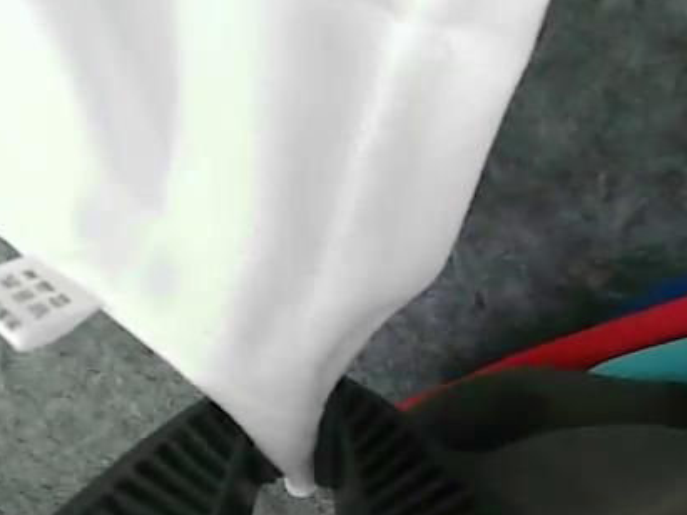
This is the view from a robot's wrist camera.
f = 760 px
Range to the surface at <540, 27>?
The camera sees the surface at <540, 27> at a depth of 5.8 inches.
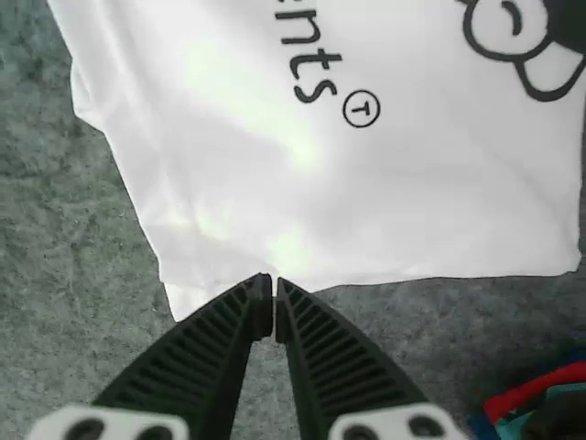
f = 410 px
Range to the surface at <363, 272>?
The camera sees the surface at <363, 272> at a depth of 7.7 inches.
